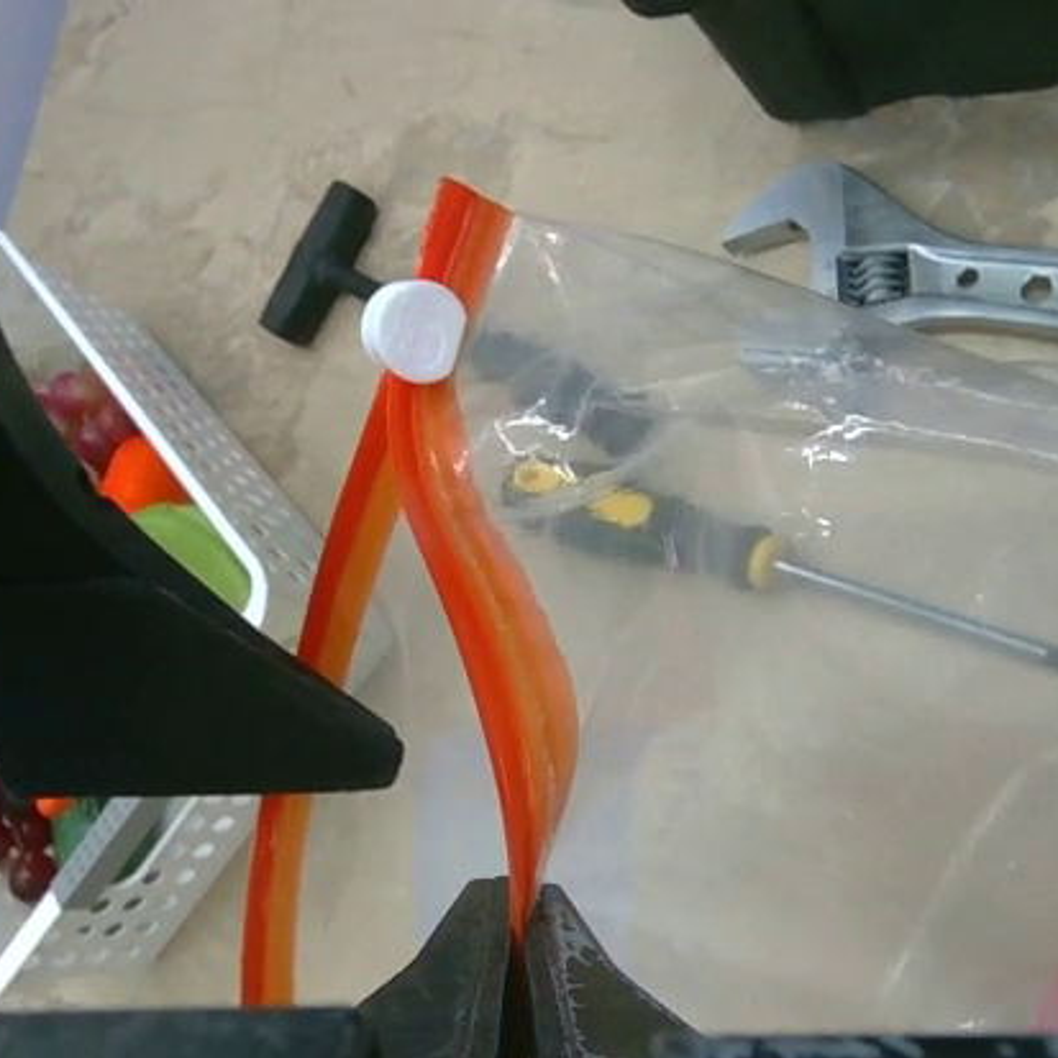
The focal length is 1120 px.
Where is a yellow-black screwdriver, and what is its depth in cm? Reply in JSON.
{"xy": [713, 544], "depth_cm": 36.2}
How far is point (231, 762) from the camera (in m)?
0.218
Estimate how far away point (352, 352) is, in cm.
48.8
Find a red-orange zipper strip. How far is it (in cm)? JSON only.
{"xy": [516, 695], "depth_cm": 13.9}
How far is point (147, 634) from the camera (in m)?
0.196
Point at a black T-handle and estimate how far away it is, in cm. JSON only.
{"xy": [311, 265], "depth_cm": 48.4}
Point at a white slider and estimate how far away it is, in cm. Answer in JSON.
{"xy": [411, 331], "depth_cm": 16.8}
